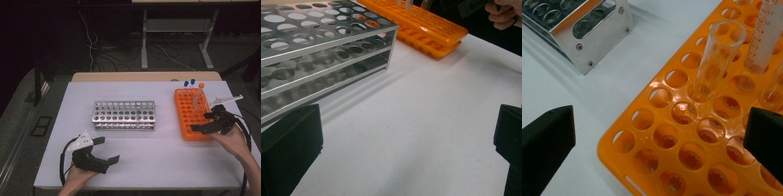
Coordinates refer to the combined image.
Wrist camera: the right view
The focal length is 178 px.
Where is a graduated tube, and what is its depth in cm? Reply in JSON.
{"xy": [767, 37], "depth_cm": 11.5}
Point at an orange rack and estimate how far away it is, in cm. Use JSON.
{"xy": [609, 157], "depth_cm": 13.0}
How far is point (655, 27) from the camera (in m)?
0.25
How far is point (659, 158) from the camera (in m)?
0.12
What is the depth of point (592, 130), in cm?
19.6
